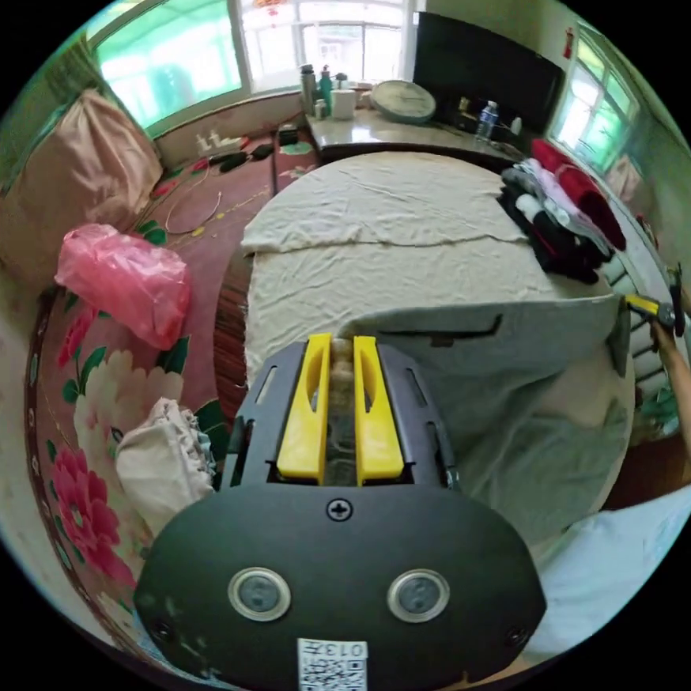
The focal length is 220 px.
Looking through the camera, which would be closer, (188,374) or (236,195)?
(188,374)

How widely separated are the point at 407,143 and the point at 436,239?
1.771 feet

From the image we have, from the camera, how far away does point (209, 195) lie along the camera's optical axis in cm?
65.7

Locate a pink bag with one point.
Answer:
(122,280)

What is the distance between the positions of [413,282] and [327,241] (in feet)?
0.650

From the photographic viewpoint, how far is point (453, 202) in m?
0.509

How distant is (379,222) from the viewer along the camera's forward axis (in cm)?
46.4

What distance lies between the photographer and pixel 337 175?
54.3 centimetres

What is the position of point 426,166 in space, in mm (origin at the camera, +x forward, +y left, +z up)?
(582, -279, 608)

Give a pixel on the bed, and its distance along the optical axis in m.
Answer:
(371, 220), 0.465 m

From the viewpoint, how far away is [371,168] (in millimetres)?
562

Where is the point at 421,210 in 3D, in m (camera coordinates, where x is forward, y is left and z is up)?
(0.487, -0.194, 0.342)

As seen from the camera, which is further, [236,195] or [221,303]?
[236,195]

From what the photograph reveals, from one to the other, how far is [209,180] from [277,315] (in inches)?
34.73

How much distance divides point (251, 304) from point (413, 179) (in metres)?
0.595

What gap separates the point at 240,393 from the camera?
1.084ft

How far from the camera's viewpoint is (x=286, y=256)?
426 mm

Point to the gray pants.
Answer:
(513, 347)

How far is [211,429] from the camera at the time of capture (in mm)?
386

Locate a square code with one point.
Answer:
(334, 666)

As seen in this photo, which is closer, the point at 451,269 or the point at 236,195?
the point at 451,269
